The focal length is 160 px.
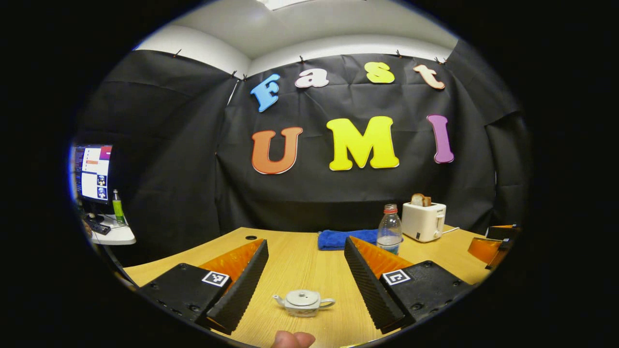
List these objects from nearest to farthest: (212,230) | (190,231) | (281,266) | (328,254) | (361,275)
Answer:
(361,275) < (281,266) < (328,254) < (190,231) < (212,230)

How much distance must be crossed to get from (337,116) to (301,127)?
216 mm

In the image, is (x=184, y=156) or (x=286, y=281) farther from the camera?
(x=184, y=156)

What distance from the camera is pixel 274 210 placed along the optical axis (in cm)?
79.4

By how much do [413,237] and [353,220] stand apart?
30.8 cm

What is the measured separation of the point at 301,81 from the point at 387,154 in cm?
79.5

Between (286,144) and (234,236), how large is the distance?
61.2 cm

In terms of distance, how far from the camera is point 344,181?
72.7 cm

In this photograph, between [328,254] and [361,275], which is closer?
[361,275]

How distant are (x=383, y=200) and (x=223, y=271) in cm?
72.5

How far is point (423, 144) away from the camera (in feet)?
2.07

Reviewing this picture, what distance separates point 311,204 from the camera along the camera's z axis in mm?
744

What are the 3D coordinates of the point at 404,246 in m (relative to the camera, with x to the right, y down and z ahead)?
(0.352, 0.287, 0.433)

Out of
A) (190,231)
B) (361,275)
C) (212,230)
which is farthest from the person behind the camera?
(212,230)

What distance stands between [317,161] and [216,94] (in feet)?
3.17

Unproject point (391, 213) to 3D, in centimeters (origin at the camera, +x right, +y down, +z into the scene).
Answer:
(17.7, 8.7, 28.6)

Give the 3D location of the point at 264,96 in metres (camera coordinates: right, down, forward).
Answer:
(-0.311, -0.661, 0.940)

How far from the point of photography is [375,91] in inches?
28.77

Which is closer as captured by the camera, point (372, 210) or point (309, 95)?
point (372, 210)

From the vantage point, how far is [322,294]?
0.821ft

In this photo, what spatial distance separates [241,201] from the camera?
33.70 inches

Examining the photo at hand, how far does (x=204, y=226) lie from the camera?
0.74 m

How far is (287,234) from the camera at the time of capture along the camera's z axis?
708 mm
